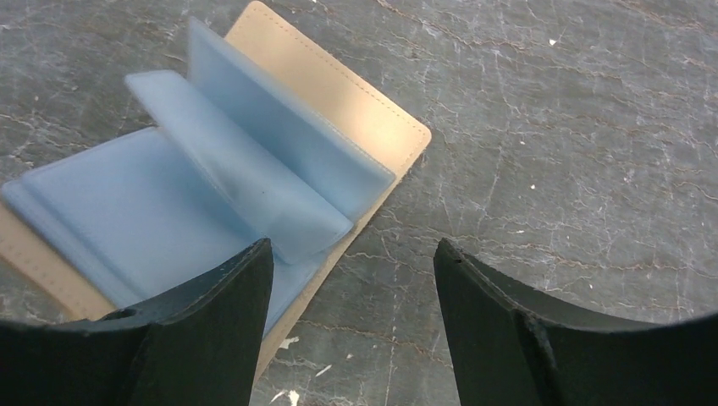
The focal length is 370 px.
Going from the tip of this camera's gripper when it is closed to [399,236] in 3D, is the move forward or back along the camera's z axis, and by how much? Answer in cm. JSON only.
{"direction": "forward", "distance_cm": 3.5}

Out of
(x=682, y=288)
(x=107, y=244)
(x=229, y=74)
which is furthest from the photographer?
(x=682, y=288)

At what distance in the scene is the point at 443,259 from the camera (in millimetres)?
133

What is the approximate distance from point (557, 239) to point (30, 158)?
26.0 centimetres

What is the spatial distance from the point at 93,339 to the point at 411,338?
0.15 metres

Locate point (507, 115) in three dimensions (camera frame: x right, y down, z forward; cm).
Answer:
(8.7, -5.1, 21.0)

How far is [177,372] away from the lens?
6.9 cm

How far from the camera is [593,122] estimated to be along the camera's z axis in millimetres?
221

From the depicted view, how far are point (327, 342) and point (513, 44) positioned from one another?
0.659ft

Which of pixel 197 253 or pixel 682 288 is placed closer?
pixel 197 253

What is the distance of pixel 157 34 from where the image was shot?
0.591ft

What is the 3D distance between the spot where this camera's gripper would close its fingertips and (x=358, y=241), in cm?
3.1

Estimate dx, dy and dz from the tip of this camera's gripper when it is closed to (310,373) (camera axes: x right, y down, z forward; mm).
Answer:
(-20, 60, 15)

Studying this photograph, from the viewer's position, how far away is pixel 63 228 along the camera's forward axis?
0.369 ft

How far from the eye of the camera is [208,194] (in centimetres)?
14.1

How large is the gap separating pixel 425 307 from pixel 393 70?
12.7 cm

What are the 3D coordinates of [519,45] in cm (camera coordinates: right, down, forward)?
(9.9, -9.7, 22.1)

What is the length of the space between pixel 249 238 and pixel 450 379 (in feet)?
0.39

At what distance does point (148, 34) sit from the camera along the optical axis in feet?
0.59

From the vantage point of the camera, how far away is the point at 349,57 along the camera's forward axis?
19.7cm

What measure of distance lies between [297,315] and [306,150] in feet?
0.25

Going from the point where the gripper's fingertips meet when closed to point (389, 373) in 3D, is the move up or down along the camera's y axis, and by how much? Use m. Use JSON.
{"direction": "down", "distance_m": 0.063}

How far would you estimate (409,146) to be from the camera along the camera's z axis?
0.602 feet

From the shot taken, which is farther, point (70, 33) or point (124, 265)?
point (70, 33)

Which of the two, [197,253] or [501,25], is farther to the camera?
[501,25]

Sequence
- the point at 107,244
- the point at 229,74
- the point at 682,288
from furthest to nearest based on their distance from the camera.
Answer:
the point at 682,288
the point at 229,74
the point at 107,244

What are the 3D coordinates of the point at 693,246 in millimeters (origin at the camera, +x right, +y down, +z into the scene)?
(202, 25, 218)
